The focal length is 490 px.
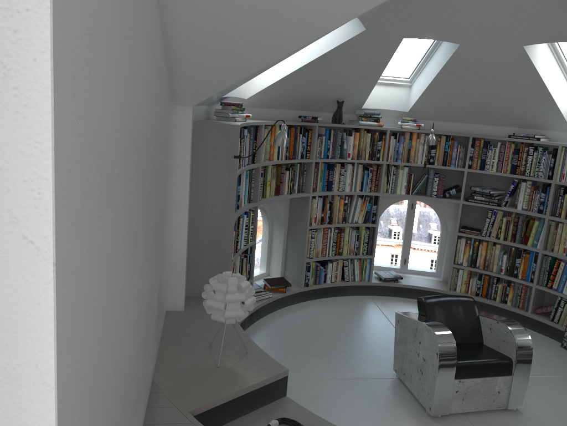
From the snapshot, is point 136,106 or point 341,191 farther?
point 341,191

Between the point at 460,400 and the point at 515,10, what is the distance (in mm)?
3210

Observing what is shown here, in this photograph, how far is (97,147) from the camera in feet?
3.55

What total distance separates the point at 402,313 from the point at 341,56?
2.40 metres

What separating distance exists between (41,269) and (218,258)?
305 cm

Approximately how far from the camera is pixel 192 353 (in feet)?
9.91

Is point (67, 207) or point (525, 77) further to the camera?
point (525, 77)

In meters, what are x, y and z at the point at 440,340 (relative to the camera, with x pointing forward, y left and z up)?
(3.64, -1.16, -1.05)

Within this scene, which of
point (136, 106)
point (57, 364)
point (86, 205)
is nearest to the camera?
point (57, 364)

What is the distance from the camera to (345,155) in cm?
559

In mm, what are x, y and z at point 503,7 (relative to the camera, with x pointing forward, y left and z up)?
(4173, -1872, 1619)

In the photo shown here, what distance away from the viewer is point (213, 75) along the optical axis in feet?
9.37

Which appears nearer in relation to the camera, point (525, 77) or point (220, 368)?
point (220, 368)

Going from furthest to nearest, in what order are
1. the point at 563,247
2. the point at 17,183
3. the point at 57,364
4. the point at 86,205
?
the point at 563,247 → the point at 86,205 → the point at 57,364 → the point at 17,183

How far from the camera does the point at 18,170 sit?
0.77 meters

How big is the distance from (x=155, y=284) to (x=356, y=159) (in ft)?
11.6

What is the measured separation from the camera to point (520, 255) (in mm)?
5476

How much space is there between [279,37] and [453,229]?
14.5 ft

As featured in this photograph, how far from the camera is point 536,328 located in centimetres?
538

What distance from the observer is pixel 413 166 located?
239 inches

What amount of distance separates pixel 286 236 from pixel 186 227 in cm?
243

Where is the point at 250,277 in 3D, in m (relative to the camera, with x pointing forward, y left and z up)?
(4.87, 0.33, -0.78)

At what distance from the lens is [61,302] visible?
0.86 meters
